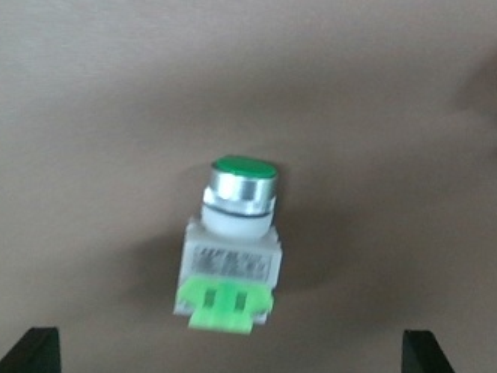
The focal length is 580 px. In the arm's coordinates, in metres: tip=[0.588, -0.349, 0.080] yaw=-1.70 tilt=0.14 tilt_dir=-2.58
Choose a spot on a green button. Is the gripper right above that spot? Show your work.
Green button: pixel (231, 244)
Where the gripper would land: (228, 255)
Error right in the picture: about 0.001 m
Error up in the picture: about 0.004 m
Picture right, in the arm's axes = (cos(yaw), sin(yaw)) = (cos(-1.70), sin(-1.70)) = (-0.129, -0.992)
Picture up, in the arm's axes = (-sin(yaw), cos(yaw)) = (0.992, -0.129)
Move = error right * picture right + error up * picture up = 0.001 * (-0.129, -0.992) + 0.004 * (0.992, -0.129) = (0.004, -0.002) m
New position = tip + move = (0.588, -0.349) + (0.004, -0.002) = (0.592, -0.351) m
Distance to move = sqrt(0.004^2 + (-0.002)^2) = 0.004 m
Lined up (within 0.02 m)? 0.004 < 0.02, so yes
